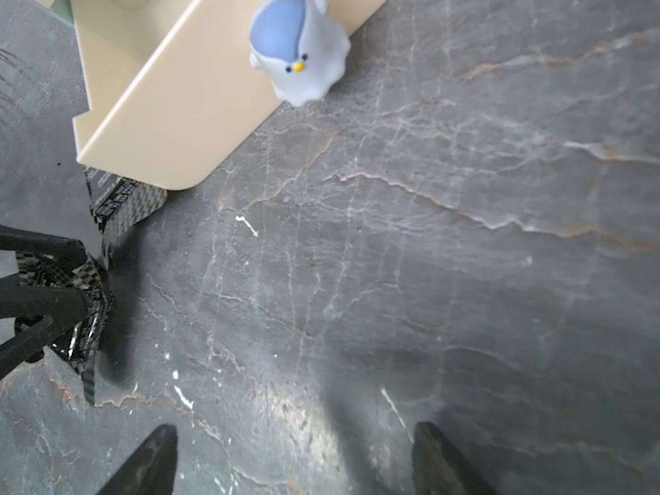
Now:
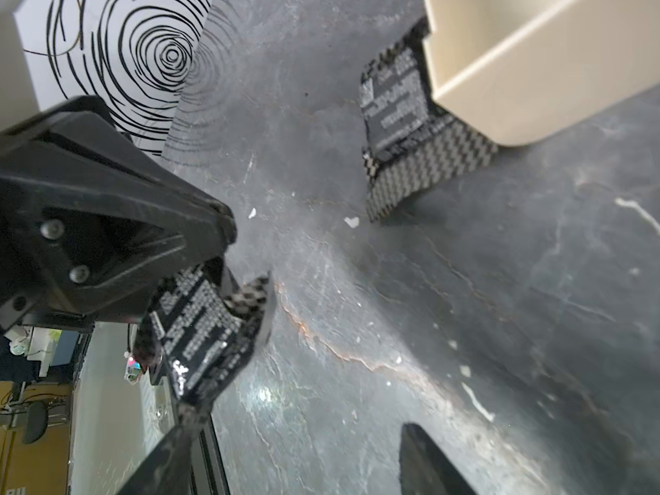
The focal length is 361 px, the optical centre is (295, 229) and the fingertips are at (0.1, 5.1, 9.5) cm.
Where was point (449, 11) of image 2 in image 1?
[110, 94]
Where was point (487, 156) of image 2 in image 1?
[161, 200]
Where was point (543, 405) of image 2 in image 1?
[215, 379]
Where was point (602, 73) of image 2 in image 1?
[200, 136]
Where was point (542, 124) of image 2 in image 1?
[189, 172]
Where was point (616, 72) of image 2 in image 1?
[209, 135]
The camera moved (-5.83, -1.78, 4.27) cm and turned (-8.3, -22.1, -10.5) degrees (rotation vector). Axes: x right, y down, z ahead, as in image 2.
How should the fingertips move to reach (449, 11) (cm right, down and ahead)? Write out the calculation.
Same point in image 1: (110, 94)
Lens distortion: small
Without the rotation = (110, 94) rotated by (8.3, 22.1, 10.5) degrees = (286, 29)
Parallax in x = 286 - 449 = -163 px
Pixels from centre = 286 - 295 = -9 px
Depth = (focal length * move right - pixels from centre * move ahead) / parallax = (361 * (-5.83) - (-9) * 4.27) / (-163) = (-2104.63 - (-38.43)) / (-163) = -2066.2 / (-163) = 12.7 cm
Right of the camera ≈ 5.4 cm
Down from the camera ≈ -7.2 cm
Offset = (right, down, depth) - fingertips = (5.4, -7.2, 12.7) - (0.1, 5.1, 9.5) = (5.3, -12.3, 3.2) cm
If I closed now, would that point be between the fingertips? no
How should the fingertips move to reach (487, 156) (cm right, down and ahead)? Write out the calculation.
Same point in image 1: (161, 200)
Lens distortion: small
Without the rotation = (161, 200) rotated by (8.3, 22.1, 10.5) degrees = (316, 139)
Parallax in x = 316 - 487 = -171 px
Pixels from centre = 316 - 295 = 21 px
Depth = (focal length * move right - pixels from centre * move ahead) / parallax = (361 * (-5.83) - 21 * 4.27) / (-171) = (-2104.63 - 89.67) / (-171) = -2194.3 / (-171) = 12.8 cm
Right of the camera ≈ 6.8 cm
Down from the camera ≈ -2.4 cm
Offset = (right, down, depth) - fingertips = (6.8, -2.4, 12.8) - (0.1, 5.1, 9.5) = (6.7, -7.5, 3.3) cm
If I closed now, would that point be between the fingertips? no
